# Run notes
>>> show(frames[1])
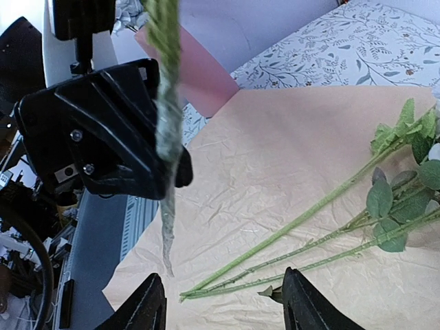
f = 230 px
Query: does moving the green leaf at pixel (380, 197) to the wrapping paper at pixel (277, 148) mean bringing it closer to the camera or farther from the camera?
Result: Farther.
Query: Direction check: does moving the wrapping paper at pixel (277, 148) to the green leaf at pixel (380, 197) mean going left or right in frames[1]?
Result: Right.
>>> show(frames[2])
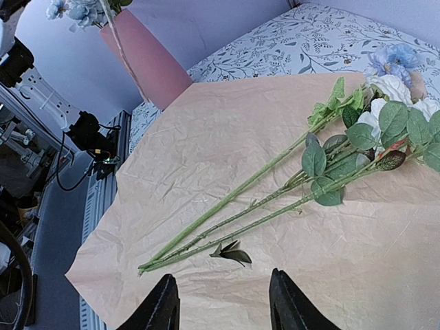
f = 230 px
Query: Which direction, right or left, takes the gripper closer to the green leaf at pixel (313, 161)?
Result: Right.
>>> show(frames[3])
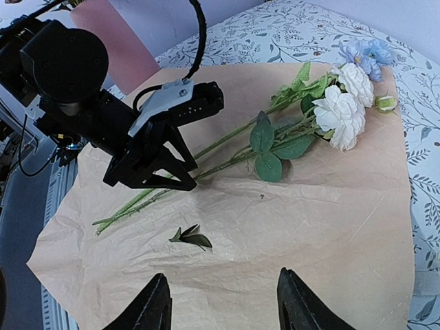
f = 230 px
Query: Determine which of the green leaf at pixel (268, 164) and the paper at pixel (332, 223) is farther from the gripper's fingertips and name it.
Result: The green leaf.
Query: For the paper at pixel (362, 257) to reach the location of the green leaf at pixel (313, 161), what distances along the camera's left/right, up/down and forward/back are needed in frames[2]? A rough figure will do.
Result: Left 32 mm, up 98 mm, forward 72 mm.
